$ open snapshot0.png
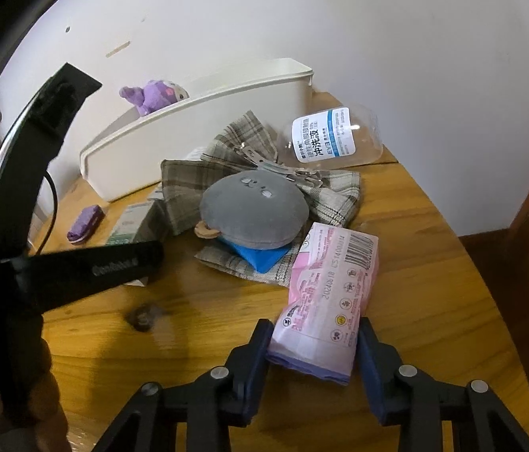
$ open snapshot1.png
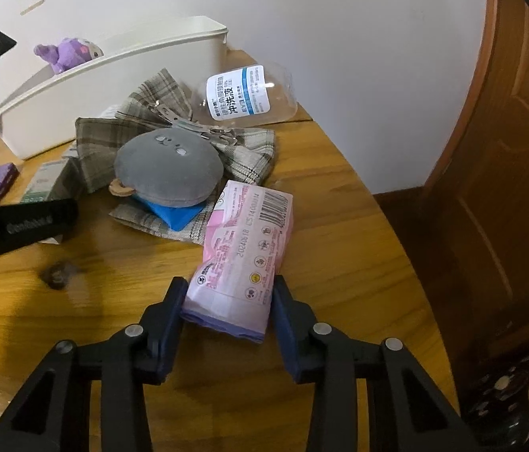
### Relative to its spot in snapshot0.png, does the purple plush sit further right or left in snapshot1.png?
left

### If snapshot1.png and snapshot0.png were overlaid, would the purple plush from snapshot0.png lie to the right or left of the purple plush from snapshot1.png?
right

